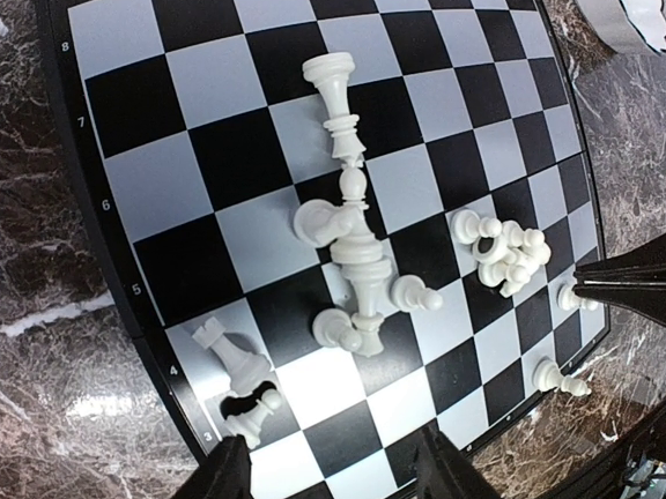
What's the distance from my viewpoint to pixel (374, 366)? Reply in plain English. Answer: From where the picture was taken, pixel (374, 366) is about 166 mm away.
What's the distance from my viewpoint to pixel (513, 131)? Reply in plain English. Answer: From where the picture was taken, pixel (513, 131) is about 190 mm away.
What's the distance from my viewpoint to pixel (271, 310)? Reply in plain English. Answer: From where the picture was taken, pixel (271, 310) is about 148 mm away.
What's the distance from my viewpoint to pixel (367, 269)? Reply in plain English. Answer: From where the picture was taken, pixel (367, 269) is about 142 mm away.
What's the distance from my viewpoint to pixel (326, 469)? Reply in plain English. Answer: From where the picture was taken, pixel (326, 469) is about 162 mm away.
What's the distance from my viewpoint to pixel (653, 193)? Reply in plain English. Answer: From where the picture was taken, pixel (653, 193) is about 300 mm away.
